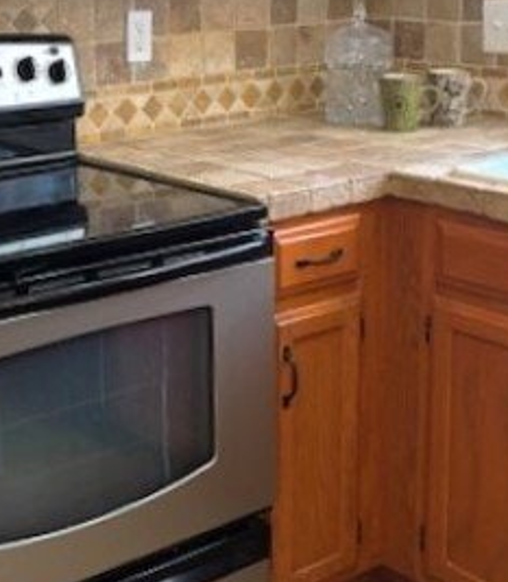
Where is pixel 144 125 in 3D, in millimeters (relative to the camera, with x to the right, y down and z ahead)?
(-238, -361, 2485)

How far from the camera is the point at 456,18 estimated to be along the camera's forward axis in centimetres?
270

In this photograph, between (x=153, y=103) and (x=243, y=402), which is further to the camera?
(x=153, y=103)

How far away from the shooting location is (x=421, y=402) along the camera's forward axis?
7.44 ft

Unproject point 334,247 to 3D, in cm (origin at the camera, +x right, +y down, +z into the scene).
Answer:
(15, -8, 212)

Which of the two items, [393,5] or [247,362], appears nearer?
[247,362]

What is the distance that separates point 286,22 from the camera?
8.83 feet

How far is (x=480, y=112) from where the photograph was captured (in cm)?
271

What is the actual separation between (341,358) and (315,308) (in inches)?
5.2

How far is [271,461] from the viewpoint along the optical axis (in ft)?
6.79

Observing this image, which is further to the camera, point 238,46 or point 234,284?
point 238,46

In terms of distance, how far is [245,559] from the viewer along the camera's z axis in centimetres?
206

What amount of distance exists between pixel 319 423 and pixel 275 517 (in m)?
0.19

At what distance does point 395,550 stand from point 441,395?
0.38m

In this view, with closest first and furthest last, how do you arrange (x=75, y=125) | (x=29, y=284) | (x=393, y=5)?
(x=29, y=284) → (x=75, y=125) → (x=393, y=5)

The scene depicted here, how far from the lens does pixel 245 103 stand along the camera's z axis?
2.66m

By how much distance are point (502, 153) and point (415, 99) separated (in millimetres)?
284

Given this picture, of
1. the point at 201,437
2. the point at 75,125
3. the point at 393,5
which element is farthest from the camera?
the point at 393,5

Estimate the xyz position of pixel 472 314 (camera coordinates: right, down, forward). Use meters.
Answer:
(0.39, 0.04, 2.12)

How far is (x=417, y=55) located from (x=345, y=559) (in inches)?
47.4

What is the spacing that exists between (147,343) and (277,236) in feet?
1.09

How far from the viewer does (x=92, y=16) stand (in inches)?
92.5

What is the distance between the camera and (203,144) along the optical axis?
240 centimetres
